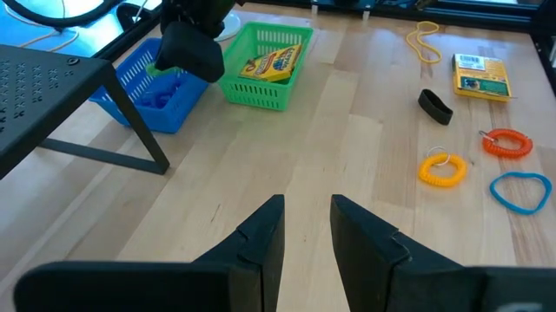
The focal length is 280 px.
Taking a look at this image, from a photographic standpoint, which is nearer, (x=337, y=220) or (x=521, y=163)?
(x=337, y=220)

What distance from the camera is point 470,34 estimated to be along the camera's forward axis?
530mm

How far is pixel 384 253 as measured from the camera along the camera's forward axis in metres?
0.063

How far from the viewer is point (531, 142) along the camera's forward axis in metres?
0.347

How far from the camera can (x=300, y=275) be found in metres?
0.267

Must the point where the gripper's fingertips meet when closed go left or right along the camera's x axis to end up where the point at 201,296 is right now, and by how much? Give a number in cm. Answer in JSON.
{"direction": "left", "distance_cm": 2.0}

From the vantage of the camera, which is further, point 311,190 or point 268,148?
point 268,148

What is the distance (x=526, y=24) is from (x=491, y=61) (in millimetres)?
160

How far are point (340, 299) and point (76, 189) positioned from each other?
0.326 m

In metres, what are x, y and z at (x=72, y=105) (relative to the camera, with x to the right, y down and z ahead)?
(-0.155, -0.040, 0.208)

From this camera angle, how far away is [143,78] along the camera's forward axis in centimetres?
43.4

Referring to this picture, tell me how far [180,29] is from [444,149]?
33.8 cm

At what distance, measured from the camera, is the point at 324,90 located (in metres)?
0.436

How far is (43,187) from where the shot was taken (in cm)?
33.9

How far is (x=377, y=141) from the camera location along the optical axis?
36.7 centimetres

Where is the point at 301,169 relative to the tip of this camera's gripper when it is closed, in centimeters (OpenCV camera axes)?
(1.5, -0.6, 23.5)

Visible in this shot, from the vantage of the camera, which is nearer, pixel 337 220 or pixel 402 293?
pixel 402 293

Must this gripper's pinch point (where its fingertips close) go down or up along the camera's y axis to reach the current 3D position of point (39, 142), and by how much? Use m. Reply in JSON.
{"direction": "up", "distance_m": 0.030}

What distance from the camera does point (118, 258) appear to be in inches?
11.10

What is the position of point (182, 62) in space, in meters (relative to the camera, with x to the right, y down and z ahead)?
(-0.094, -0.093, 0.270)

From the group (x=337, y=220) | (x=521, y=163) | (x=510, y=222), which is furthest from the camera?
(x=521, y=163)

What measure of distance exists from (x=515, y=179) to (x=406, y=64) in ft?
0.802

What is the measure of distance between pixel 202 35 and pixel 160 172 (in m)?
0.169

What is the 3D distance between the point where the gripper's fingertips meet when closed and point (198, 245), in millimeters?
214

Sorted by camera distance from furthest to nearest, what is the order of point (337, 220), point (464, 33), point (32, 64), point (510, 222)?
point (464, 33) > point (510, 222) > point (32, 64) > point (337, 220)

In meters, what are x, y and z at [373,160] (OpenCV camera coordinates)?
(0.116, 0.003, 0.348)

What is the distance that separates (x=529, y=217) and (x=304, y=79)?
33.6 cm
